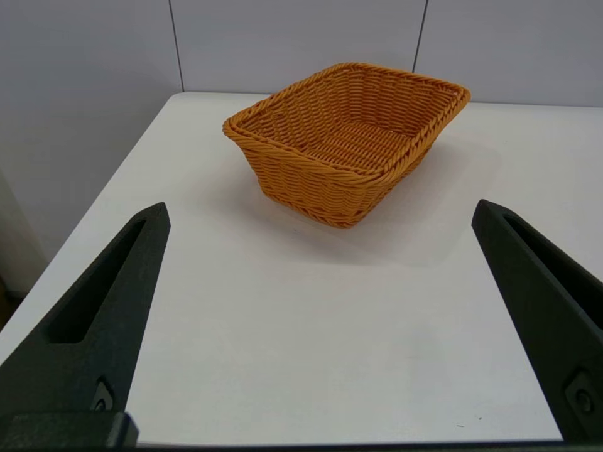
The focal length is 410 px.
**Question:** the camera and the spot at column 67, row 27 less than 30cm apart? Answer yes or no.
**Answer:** no

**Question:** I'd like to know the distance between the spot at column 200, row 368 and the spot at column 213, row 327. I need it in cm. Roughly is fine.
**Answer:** 4cm

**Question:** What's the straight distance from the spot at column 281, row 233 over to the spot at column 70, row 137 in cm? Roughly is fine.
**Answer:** 58cm

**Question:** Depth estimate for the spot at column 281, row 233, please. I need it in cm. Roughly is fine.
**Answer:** 42cm

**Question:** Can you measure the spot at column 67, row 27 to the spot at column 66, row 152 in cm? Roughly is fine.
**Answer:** 25cm

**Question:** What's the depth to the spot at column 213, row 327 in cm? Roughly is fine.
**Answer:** 33cm

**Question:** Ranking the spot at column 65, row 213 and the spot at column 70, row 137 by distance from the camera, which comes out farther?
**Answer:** the spot at column 65, row 213

